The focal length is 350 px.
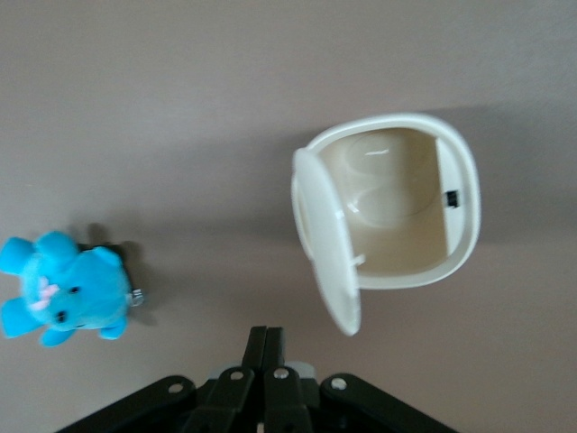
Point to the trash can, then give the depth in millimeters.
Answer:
(462,207), 237 millimeters

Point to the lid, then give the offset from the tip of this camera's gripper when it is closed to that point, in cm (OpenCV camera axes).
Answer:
(325,244), offset (3.0, -3.6, 6.7)

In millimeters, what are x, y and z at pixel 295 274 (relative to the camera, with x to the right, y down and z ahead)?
(3, 75, 451)

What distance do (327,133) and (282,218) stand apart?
18.9 centimetres

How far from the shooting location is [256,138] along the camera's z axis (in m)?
0.41

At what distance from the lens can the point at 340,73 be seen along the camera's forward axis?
0.36 m

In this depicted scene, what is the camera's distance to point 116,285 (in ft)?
1.59

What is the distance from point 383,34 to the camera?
1.107ft

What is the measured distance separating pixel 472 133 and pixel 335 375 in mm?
314

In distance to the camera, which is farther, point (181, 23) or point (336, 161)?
point (181, 23)

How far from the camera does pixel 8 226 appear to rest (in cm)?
60.2

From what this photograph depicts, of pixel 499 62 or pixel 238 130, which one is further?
pixel 238 130

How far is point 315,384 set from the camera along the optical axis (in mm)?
113

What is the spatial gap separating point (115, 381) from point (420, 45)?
0.71 m

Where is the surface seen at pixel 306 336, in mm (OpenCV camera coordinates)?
(20, 164, 475)

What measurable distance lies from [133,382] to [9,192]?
0.39 meters

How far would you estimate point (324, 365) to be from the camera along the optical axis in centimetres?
48.0

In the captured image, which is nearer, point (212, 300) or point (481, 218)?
point (481, 218)

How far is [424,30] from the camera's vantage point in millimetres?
326
